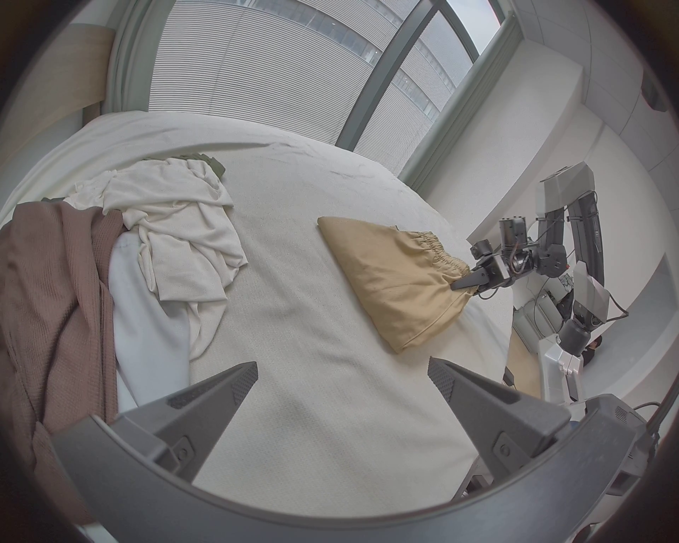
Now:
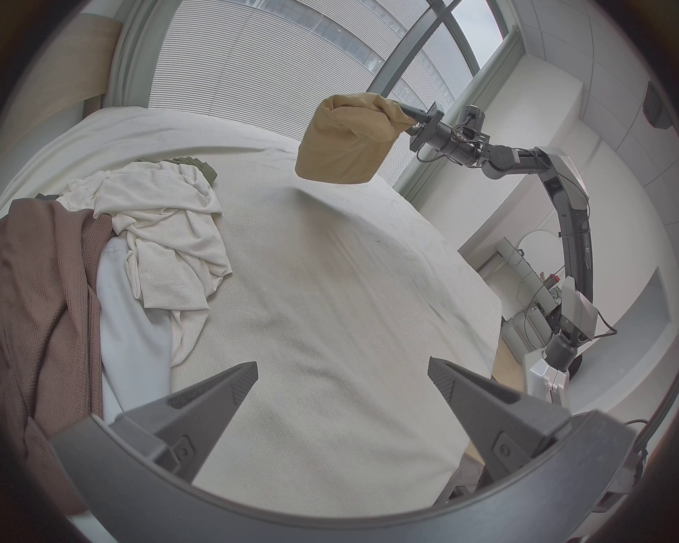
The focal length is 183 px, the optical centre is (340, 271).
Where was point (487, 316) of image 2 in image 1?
[500, 304]
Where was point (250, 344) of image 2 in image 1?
[271, 333]
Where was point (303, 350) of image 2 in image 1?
[324, 338]
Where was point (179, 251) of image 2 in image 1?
[193, 243]
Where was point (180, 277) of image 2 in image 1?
[196, 268]
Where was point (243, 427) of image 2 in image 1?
[267, 419]
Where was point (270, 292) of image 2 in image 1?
[287, 281]
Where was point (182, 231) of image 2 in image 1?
[195, 222]
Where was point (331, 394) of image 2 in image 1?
[354, 381]
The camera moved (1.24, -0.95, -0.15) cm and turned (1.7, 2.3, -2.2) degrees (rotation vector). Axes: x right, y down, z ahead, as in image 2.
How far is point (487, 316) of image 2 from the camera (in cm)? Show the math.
Same point in image 1: (500, 304)
Lens distortion: too large to triangulate
Estimated depth ≈ 57.0 cm
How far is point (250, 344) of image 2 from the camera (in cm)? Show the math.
Same point in image 1: (271, 333)
Lens distortion: too large to triangulate
Estimated depth ≈ 16.4 cm
